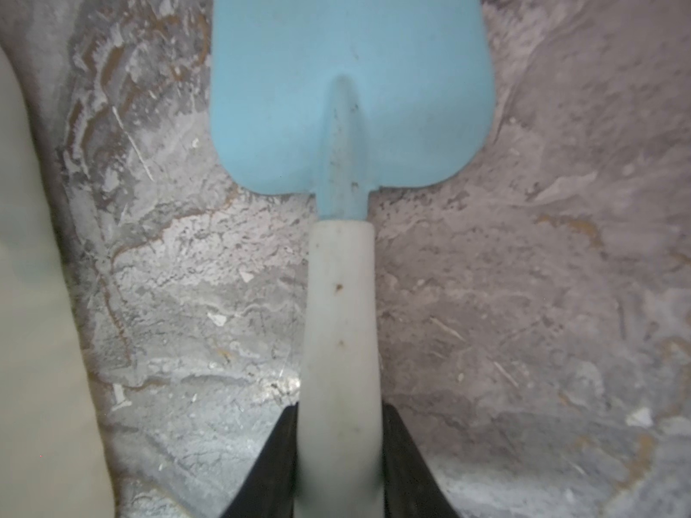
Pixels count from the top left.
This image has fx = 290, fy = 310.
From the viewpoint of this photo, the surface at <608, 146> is 0.074 m away.
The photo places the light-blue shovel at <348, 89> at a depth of 0.077 m.
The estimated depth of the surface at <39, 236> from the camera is 0.100 m.
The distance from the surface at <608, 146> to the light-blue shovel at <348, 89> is 0.068 m.
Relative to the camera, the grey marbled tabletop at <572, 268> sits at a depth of 0.081 m.
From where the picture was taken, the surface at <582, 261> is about 0.080 m away.
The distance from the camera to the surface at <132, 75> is 0.095 m.
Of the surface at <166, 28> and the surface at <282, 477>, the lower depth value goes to the surface at <282, 477>.
